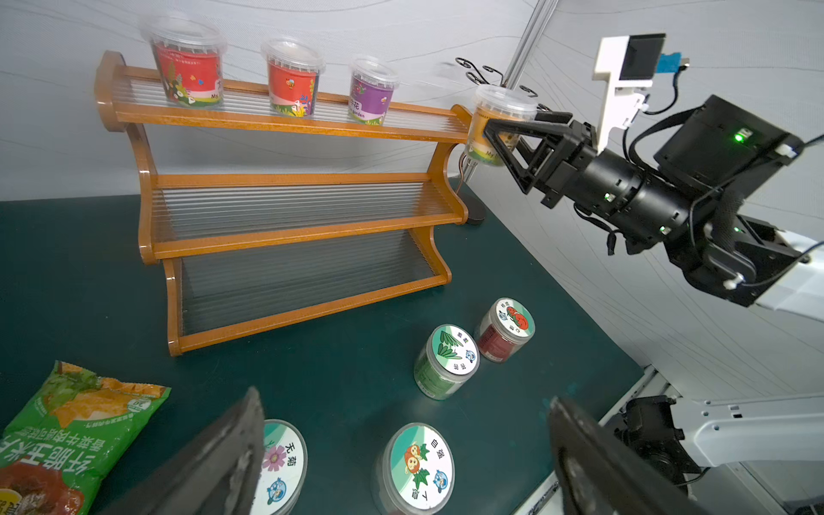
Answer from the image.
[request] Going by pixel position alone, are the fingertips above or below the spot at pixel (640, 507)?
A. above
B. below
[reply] A
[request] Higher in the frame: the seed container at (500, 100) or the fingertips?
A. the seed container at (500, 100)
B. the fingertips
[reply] A
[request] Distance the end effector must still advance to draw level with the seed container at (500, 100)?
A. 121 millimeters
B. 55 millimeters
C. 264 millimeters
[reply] C
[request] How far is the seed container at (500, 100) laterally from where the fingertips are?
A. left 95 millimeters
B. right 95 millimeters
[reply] B
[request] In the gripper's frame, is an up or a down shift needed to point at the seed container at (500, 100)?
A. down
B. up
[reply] B
